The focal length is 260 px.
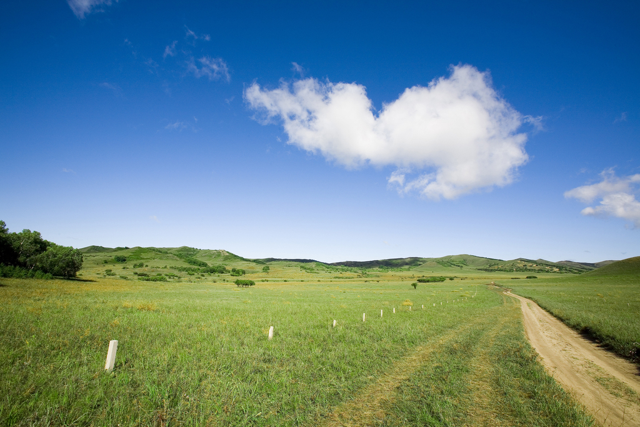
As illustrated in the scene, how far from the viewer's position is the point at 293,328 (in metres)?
17.4

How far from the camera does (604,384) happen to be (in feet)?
34.0

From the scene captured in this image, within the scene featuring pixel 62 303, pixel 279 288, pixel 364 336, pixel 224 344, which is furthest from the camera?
pixel 279 288

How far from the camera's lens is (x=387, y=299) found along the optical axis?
43.2 meters

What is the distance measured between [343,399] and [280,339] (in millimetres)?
7306

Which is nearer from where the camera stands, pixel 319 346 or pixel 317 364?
pixel 317 364

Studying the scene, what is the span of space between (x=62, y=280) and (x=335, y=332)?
6687 cm

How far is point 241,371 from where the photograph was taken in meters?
9.91

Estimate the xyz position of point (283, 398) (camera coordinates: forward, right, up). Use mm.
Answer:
(8016, -1141, -5773)

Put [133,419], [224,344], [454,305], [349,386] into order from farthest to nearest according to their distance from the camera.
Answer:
[454,305] > [224,344] > [349,386] > [133,419]

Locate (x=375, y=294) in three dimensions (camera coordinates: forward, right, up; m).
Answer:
(54.44, 11.86, -17.22)

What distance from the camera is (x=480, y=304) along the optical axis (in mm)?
37781

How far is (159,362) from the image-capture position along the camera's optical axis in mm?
10336

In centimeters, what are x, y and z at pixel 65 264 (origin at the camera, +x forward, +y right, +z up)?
(5975, -5910, -1192)

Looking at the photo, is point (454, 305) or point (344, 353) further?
point (454, 305)

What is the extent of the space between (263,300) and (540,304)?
42770 mm

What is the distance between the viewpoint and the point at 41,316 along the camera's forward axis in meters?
16.5

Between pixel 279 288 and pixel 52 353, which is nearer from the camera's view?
pixel 52 353

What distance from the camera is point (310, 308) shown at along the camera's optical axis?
28.8 m

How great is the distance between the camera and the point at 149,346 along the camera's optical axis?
479 inches

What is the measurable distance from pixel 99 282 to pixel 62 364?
2522 inches

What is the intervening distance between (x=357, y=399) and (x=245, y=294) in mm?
44724

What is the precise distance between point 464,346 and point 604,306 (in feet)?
113
